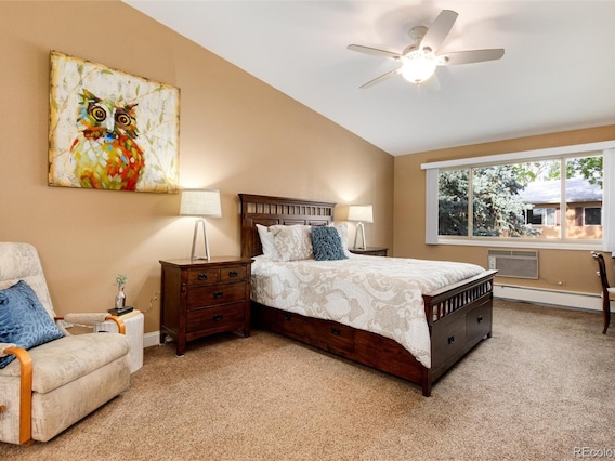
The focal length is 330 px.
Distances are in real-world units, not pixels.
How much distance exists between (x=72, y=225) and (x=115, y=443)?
6.03 ft

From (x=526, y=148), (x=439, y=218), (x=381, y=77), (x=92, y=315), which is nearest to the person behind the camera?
(x=92, y=315)

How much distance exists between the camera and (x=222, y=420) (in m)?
1.96

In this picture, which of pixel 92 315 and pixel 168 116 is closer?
pixel 92 315

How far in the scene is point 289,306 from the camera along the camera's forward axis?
3.28 m

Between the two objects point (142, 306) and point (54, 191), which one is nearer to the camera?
point (54, 191)

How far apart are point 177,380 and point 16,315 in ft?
3.72

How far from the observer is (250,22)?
3.21 meters

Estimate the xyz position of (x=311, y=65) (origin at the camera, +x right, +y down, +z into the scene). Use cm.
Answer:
(4, -194, 384)

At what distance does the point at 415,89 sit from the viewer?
4.19 metres

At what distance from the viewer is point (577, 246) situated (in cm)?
489

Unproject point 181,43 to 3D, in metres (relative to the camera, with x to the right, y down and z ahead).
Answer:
(-1.35, -2.00, 3.45)

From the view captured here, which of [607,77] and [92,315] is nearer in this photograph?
[92,315]

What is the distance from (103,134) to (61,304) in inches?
60.0

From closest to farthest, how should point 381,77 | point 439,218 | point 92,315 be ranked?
point 92,315 → point 381,77 → point 439,218

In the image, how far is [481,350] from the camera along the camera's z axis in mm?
3211

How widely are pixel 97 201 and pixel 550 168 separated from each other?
20.2ft

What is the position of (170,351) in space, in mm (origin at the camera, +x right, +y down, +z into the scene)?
(-1303, 1148, 3056)

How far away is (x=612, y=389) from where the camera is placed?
2440 mm

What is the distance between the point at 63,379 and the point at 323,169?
4149 millimetres

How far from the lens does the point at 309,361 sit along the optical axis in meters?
2.85

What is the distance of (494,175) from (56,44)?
6109 millimetres

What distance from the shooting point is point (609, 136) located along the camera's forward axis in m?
4.62
